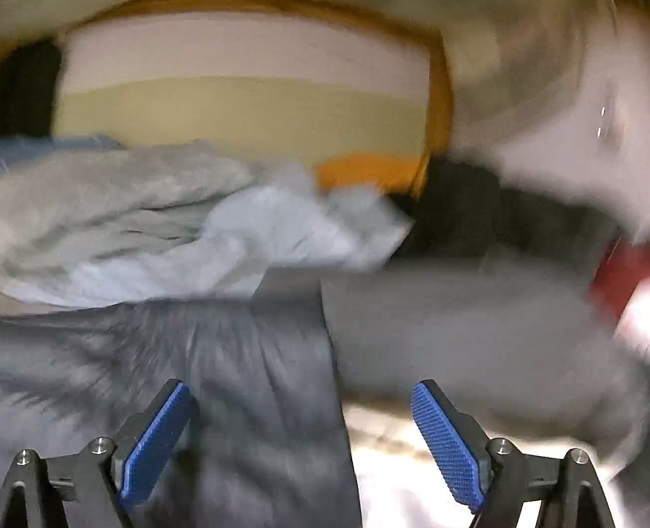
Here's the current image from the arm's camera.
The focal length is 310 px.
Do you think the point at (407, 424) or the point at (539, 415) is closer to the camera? point at (539, 415)
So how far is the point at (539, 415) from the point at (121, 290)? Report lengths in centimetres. 54.9
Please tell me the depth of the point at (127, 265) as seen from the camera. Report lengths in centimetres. 43.7
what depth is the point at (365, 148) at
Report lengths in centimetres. 108.4
